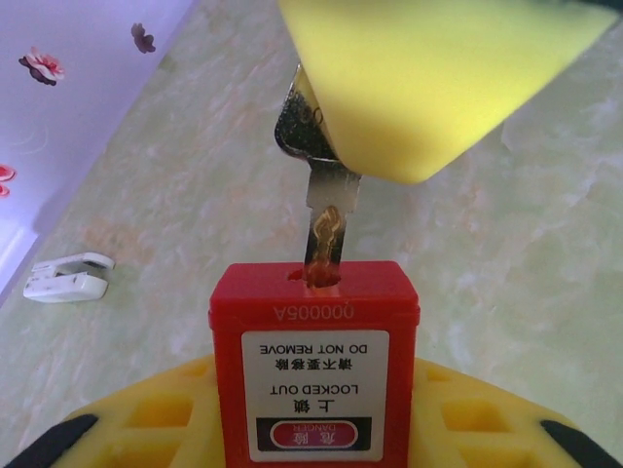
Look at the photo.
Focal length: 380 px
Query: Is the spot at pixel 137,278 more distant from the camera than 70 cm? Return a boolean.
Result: false
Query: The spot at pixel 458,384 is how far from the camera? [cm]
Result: 7.3 cm
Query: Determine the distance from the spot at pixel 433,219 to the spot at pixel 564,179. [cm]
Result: 7.3 cm
